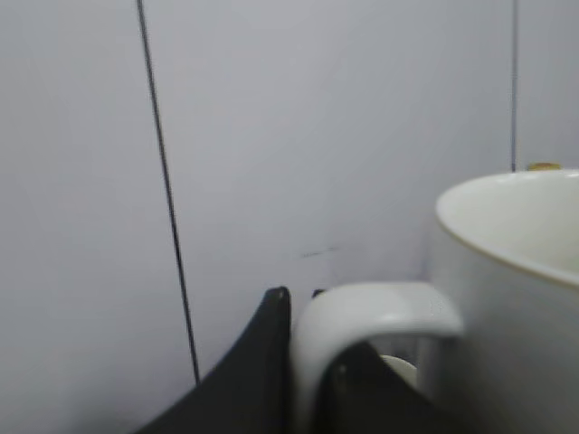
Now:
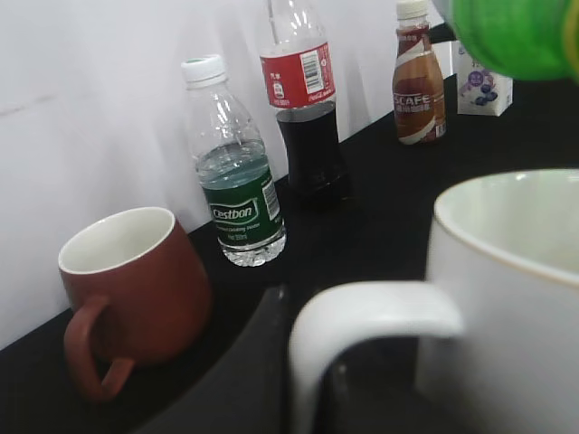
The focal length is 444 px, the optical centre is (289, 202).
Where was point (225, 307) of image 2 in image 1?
out of view
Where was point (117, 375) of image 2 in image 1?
out of view
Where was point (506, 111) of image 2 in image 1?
out of view
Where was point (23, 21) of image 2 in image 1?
[277, 183]
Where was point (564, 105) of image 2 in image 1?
out of view
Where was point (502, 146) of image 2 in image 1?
out of view
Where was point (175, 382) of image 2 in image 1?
out of view
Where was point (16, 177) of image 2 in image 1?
[246, 290]
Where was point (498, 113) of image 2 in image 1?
out of view
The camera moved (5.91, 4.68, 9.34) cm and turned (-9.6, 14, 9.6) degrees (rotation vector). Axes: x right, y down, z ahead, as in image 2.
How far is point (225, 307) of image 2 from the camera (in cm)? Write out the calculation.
Match in image 1: out of view, so can't triangulate
Depth by eye ≈ 30.8 cm
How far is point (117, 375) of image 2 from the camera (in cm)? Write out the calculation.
Match in image 1: out of view, so can't triangulate
Depth by eye ≈ 25.9 cm
